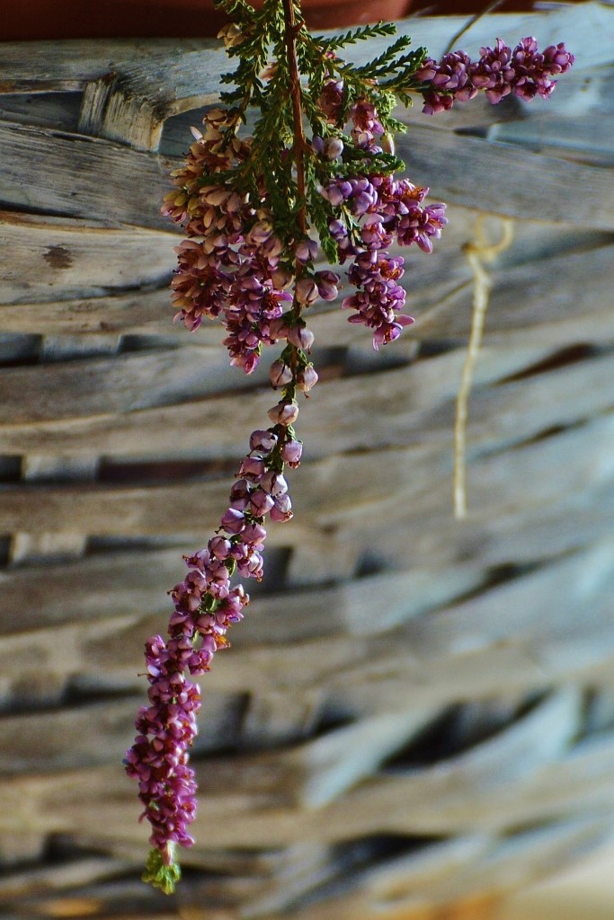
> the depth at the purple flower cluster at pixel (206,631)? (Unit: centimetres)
about 18.6 cm
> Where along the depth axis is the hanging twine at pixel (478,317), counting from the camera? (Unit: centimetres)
about 24.5 cm
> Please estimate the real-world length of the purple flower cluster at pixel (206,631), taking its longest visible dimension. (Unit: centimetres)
about 6.5 cm
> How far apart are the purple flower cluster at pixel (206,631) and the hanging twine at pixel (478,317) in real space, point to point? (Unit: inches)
about 3.5 in
